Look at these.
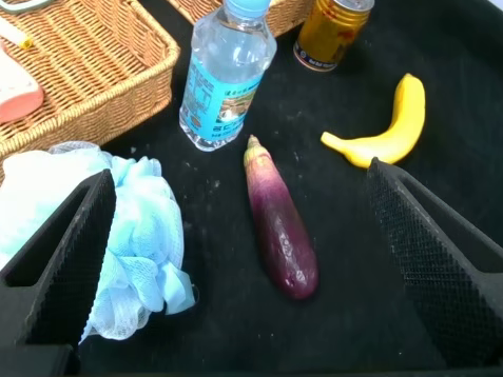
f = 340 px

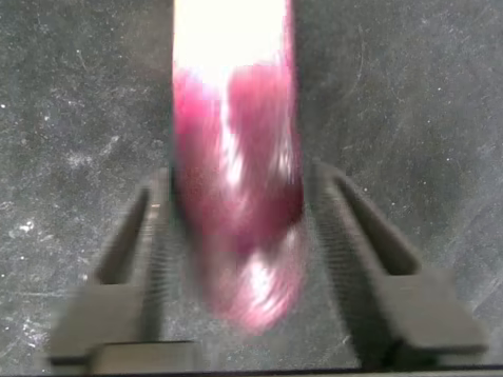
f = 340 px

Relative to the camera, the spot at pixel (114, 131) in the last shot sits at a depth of 0.126 m.
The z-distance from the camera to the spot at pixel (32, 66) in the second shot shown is 0.109 m.
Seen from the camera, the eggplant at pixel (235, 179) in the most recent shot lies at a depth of 0.097 m.
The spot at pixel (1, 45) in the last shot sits 0.104 m from the camera.
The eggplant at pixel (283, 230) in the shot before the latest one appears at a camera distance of 0.301 m.
